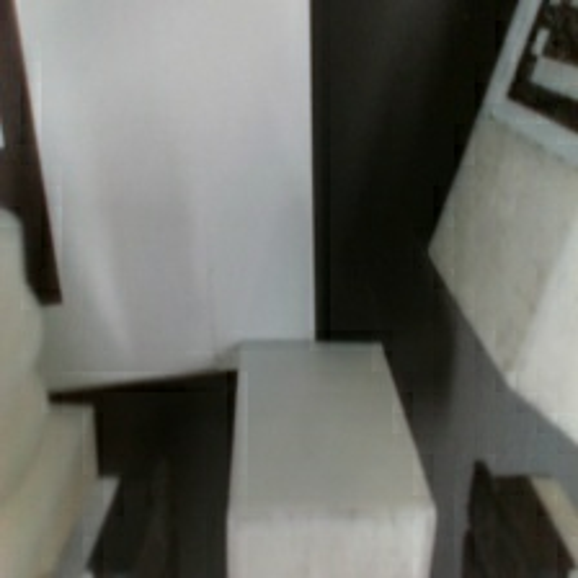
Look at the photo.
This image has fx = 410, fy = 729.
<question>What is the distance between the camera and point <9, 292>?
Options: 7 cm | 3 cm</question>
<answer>7 cm</answer>
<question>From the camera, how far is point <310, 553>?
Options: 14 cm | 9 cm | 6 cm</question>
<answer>6 cm</answer>
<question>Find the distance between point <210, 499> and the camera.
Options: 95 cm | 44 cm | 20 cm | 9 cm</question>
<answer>9 cm</answer>
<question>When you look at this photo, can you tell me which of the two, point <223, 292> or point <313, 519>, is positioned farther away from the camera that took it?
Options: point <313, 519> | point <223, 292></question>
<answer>point <223, 292></answer>
